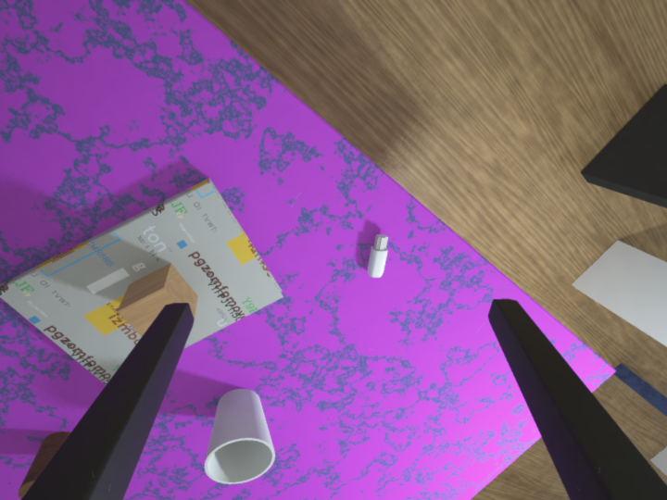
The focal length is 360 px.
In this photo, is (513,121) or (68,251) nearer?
(68,251)

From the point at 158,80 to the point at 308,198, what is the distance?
0.528ft

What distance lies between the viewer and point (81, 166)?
30.4 centimetres

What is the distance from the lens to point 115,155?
307 millimetres

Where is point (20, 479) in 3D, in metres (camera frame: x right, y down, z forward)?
(-0.371, 0.272, 0.432)

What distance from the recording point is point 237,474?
1.367 ft

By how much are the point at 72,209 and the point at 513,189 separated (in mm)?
1222

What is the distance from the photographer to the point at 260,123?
32.4cm

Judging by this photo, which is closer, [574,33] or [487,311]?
[487,311]

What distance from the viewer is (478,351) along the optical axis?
1.755 feet

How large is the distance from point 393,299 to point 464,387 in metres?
0.230

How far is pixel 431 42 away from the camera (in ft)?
3.075

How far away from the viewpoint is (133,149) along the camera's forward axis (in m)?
0.308

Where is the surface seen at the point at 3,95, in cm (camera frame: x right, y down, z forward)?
(-24.6, -11.5, 27.1)

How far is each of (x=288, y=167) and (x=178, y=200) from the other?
10.4 cm

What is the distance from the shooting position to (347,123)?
38.44 inches

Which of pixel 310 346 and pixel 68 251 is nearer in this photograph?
pixel 68 251

